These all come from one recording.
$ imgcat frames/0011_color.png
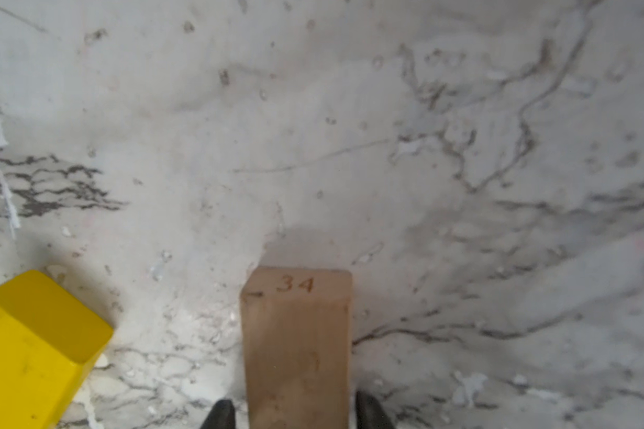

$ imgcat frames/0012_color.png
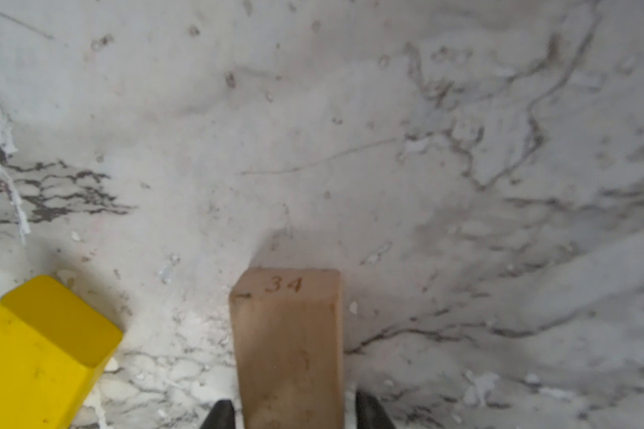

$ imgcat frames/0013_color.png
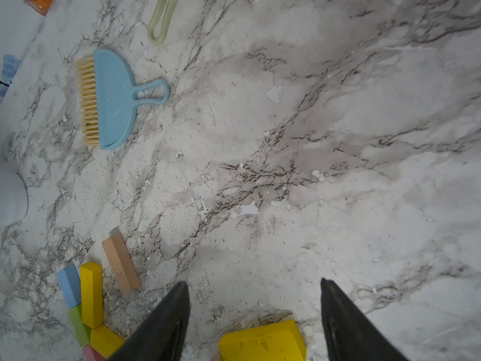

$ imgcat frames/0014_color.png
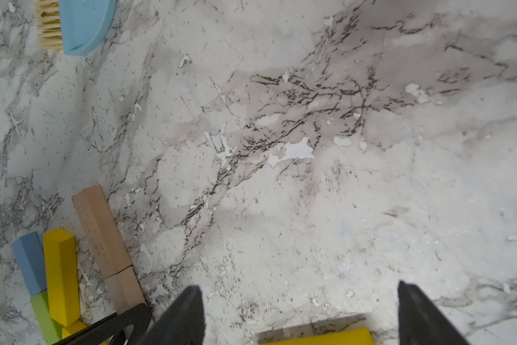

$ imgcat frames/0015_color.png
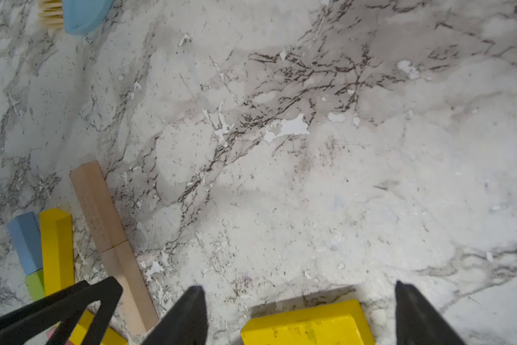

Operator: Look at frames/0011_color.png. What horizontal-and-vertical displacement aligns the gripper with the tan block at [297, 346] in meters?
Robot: 0.002 right and 0.032 up
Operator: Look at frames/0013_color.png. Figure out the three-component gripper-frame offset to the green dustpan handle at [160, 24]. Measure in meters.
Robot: 0.105 left, 0.132 up and 0.216 forward
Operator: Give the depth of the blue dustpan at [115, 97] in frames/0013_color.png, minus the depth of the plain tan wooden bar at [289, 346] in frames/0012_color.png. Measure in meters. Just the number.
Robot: 0.185
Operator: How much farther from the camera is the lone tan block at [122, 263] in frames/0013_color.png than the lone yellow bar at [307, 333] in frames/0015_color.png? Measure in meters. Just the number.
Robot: 0.080
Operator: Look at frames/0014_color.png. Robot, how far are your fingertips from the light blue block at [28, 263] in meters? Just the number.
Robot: 0.380
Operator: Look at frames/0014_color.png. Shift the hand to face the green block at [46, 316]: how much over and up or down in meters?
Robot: 0.270 left and 0.225 down
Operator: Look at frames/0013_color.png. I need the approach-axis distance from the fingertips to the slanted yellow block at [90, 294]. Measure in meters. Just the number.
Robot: 0.137
